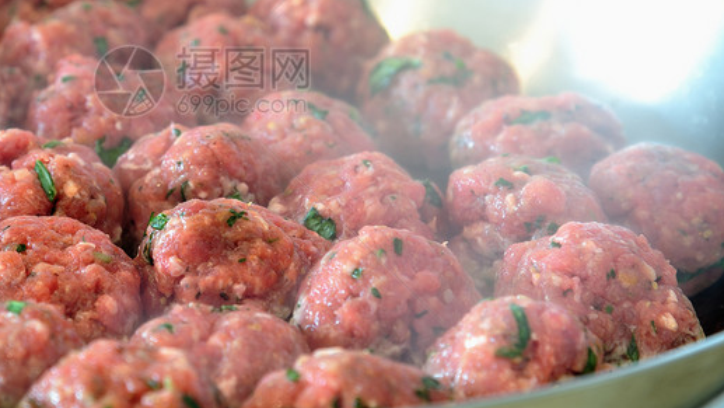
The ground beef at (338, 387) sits 0.343 m from the camera.
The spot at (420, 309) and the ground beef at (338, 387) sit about 0.050 m from each other.
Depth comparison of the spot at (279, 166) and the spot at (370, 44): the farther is the spot at (370, 44).
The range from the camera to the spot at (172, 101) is 0.479 m.
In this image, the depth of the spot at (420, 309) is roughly 0.387 m.
